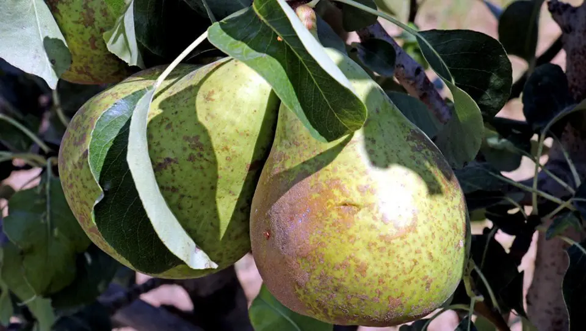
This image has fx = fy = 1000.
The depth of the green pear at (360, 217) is 31.8 centimetres.
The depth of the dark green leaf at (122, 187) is 33.4 centimetres.
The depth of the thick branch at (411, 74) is 47.7 centimetres.
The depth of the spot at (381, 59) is 43.9 centimetres.
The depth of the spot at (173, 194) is 34.2 centimetres.
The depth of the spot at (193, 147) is 34.0 centimetres.
